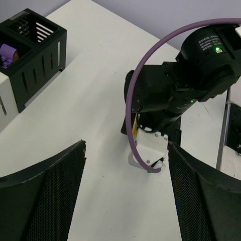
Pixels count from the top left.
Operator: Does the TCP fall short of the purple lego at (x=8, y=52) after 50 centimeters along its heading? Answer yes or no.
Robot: no
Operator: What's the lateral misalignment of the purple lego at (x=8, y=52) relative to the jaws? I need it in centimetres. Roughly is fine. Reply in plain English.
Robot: It comes to 27 centimeters left.
